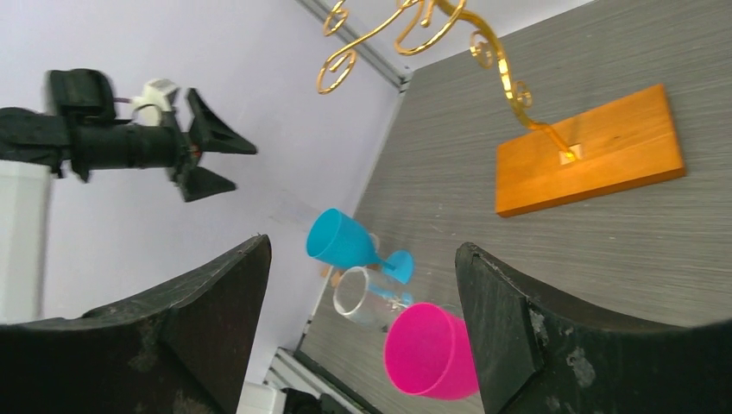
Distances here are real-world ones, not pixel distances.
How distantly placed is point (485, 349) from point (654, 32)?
0.578 metres

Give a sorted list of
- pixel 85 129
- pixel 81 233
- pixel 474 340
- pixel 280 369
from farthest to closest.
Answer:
pixel 280 369 → pixel 81 233 → pixel 85 129 → pixel 474 340

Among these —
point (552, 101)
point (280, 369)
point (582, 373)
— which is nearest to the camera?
point (582, 373)

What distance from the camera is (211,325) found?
0.096 metres

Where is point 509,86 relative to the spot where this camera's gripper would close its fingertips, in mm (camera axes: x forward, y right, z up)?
(235, 149, 143)

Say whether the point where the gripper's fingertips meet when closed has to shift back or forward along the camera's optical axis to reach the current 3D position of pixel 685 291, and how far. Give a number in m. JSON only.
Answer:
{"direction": "forward", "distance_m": 0.198}

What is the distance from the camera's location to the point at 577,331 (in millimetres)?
65

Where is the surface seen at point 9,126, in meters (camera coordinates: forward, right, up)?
(0.372, -0.361, 0.082)

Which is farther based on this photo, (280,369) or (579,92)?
(280,369)

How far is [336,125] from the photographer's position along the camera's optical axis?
897mm

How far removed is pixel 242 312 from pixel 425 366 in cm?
30.1

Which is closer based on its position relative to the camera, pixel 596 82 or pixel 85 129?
pixel 85 129

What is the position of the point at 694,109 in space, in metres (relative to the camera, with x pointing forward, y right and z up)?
(0.411, 0.363, 0.110)

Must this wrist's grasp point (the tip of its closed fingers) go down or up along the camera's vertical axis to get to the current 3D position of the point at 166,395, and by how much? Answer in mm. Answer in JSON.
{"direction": "down", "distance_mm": 21}

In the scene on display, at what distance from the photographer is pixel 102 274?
2.067 feet

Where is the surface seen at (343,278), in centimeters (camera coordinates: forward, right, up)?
(45.2, -3.0, -8.5)

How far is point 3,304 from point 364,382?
457 mm

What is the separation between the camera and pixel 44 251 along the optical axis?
0.372 meters

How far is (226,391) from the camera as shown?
108 mm

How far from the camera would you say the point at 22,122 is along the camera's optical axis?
381mm

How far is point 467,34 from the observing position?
0.774 m

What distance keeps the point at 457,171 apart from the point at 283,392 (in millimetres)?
439

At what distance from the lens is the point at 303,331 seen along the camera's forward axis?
2.639 feet

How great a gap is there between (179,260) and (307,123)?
15.52 inches

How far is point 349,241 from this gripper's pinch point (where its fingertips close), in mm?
403

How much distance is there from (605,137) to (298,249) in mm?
626

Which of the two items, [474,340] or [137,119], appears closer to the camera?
[474,340]
